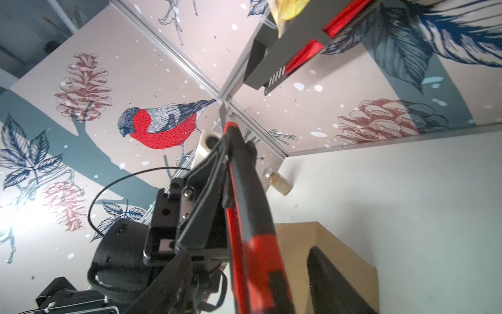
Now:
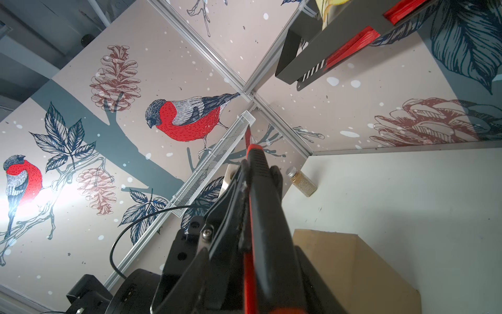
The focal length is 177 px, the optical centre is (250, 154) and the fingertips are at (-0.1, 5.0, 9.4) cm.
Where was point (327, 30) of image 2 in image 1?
[281, 41]
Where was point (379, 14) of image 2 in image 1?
[319, 28]
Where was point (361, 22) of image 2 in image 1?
[306, 35]
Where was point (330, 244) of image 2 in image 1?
[296, 233]
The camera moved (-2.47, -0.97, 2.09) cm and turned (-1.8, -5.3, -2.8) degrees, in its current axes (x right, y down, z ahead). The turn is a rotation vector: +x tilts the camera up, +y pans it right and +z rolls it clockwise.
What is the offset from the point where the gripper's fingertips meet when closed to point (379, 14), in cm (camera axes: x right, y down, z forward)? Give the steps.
Same point in image 1: (319, 28)
Lens distortion: small
Corrected for the turn = (319, 28) rotated by (1.8, 5.3, 2.8) degrees = (347, 18)
Disparity in x = 347 - 379 = -32 px
Pixels from centre = 347 - 250 = 97 px
Depth = (focal length · move right - pixels from centre · move ahead) / disparity = (177 · (-2.47) - 97 · 2.09) / (-32) = (-437.19 - 202.73) / (-32) = -639.92 / (-32) = 20.0 cm
Right of the camera ≈ 14.8 cm
Down from the camera ≈ -15.0 cm
Offset = (right, down, depth) - fingertips = (14.8, -15.0, 20.0) - (-0.1, 5.0, 9.4) = (14.9, -20.0, 10.6) cm
Between the fingers? no
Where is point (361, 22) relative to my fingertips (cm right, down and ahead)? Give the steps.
Same point in image 1: (306, 35)
Lens distortion: small
Corrected for the turn = (306, 35) rotated by (1.8, 5.3, 2.8) degrees = (332, 26)
Disparity in x = 332 - 361 = -29 px
Pixels from centre = 332 - 250 = 82 px
Depth = (focal length · move right - pixels from centre · move ahead) / disparity = (177 · (-2.47) - 82 · 2.09) / (-29) = (-437.19 - 171.38) / (-29) = -608.57 / (-29) = 21.0 cm
Right of the camera ≈ 13.3 cm
Down from the camera ≈ -14.8 cm
Offset = (right, down, depth) - fingertips = (13.3, -14.8, 21.0) - (-0.1, 5.0, 9.4) = (13.4, -19.8, 11.6) cm
Between the fingers? no
